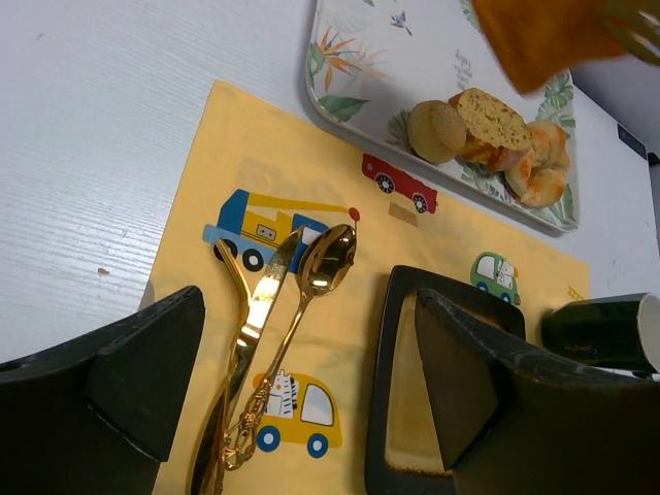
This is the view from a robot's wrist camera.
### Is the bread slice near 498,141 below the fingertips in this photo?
No.

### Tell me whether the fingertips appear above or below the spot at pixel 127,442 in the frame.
In the frame, the fingertips are above the spot at pixel 127,442.

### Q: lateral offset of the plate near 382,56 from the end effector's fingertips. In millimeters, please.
Looks like 68 millimeters to the right.

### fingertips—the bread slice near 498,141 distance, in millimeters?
It's 392 millimeters.

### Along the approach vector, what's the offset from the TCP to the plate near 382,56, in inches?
14.3 inches more.

